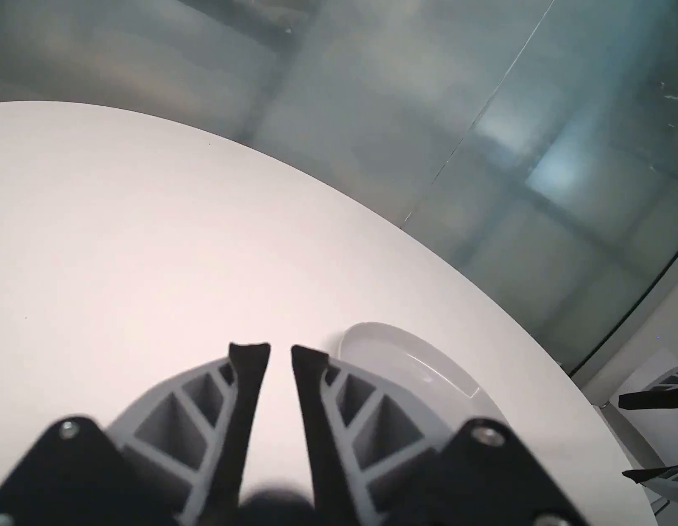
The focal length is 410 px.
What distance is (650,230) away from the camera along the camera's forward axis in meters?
1.490

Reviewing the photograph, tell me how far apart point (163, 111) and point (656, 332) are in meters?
2.060

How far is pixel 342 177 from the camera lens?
3.202ft

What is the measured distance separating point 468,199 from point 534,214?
0.847 feet

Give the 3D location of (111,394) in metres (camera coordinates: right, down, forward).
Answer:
(-0.118, 0.071, 0.198)

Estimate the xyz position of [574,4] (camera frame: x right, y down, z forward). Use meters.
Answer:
(0.573, -0.602, 0.887)

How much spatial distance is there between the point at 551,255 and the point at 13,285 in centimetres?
146.0

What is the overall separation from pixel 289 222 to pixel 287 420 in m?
0.327

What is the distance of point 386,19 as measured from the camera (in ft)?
2.624

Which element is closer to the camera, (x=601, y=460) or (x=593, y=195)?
(x=601, y=460)

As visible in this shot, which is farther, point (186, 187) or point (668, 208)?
point (668, 208)

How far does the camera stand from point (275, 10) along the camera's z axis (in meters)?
0.728

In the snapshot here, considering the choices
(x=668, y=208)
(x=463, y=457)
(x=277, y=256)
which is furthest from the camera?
(x=668, y=208)

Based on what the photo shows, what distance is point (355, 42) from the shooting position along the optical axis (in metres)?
0.807

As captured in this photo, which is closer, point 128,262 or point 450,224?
point 128,262

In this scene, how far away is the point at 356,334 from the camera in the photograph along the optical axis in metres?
0.377

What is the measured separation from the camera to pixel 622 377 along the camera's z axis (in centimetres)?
176.3

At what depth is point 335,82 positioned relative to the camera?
843 mm

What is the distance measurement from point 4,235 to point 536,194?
1253mm

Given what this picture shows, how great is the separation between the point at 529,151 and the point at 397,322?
84.3 centimetres

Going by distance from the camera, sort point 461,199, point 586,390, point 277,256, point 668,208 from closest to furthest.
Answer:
1. point 277,256
2. point 461,199
3. point 668,208
4. point 586,390

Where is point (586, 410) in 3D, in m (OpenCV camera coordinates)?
(0.361, 0.213, 0.585)

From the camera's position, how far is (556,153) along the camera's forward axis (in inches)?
44.22
